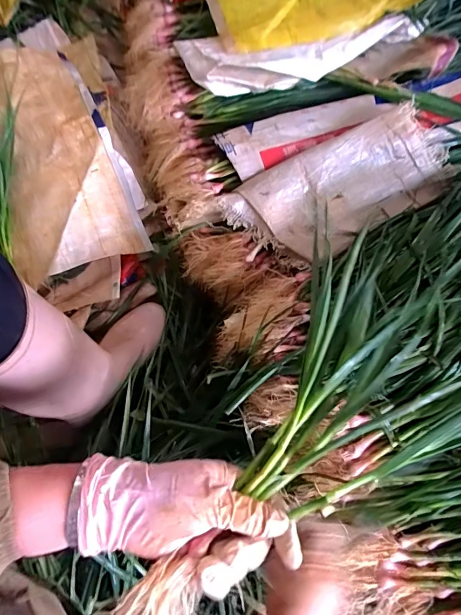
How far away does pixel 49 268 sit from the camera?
0.682m

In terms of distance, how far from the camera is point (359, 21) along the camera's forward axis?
70.7 cm

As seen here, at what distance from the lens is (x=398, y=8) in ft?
2.362

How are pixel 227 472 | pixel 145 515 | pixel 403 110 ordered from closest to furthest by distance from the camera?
pixel 145 515
pixel 227 472
pixel 403 110

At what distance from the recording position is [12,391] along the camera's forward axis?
44.3 centimetres

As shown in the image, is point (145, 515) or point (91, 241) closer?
point (145, 515)

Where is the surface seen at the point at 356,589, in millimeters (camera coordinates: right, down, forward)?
(145, 324, 485)

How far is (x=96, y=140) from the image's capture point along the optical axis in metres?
0.727

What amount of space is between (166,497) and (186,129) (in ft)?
2.185

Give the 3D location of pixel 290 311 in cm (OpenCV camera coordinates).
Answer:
(7.9, 0.3, 53.0)

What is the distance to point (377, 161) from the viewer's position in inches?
24.55

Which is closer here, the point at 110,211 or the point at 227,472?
the point at 227,472

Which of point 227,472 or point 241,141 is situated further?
point 241,141

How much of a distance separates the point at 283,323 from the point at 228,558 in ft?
0.967

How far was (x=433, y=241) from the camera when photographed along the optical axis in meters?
0.540

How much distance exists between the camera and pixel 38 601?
13.37 inches

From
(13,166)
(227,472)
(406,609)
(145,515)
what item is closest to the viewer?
(145,515)

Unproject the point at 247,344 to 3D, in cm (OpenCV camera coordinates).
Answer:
(2.3, 5.0, 55.6)

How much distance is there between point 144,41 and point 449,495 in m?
0.922

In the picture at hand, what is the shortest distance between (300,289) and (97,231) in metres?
0.384

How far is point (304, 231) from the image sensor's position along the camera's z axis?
23.89 inches

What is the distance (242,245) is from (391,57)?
0.514 metres

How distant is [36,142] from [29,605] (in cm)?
74.5
